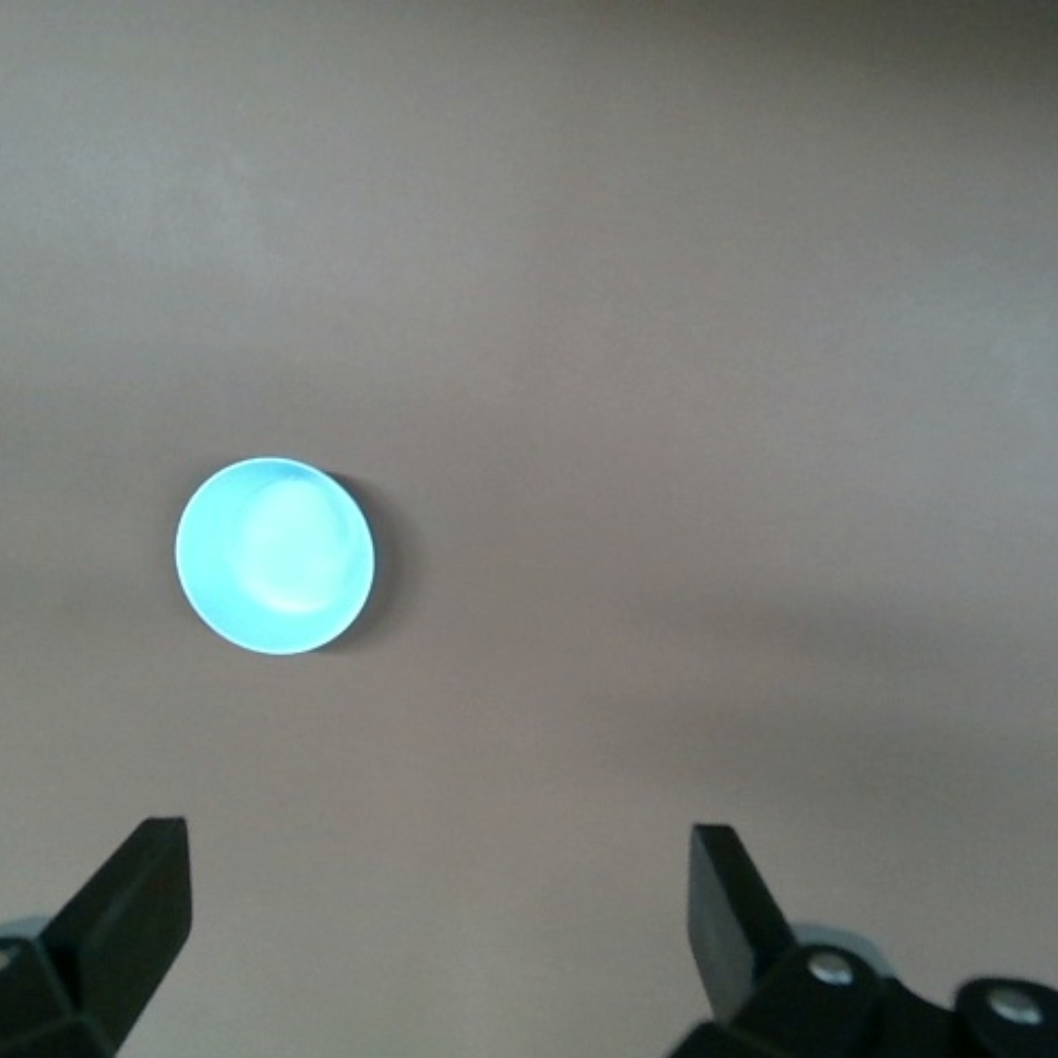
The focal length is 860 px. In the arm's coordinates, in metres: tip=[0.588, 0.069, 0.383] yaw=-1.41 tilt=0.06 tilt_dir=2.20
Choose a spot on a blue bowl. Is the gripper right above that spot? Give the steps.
Blue bowl: at (274, 552)
Where the gripper would land: (513, 541)
Gap right in the picture ≈ -0.152 m
Gap up in the picture ≈ -0.006 m
Picture right, in the arm's axes = (cos(yaw), sin(yaw)) = (cos(-1.41), sin(-1.41)) = (0.160, -0.987)
Picture up, in the arm's axes = (-sin(yaw), cos(yaw)) = (0.987, 0.160)
Move = gap right * picture right + gap up * picture up = -0.152 * (0.160, -0.987) + (-0.006) * (0.987, 0.160) = (-0.030, 0.149) m
New position = tip + move = (0.588, 0.069) + (-0.030, 0.149) = (0.558, 0.218) m
Length of the move = sqrt((-0.030)^2 + 0.149^2) = 0.152 m
Lined up (within 0.02 m)? 0.152 >= 0.02, so no
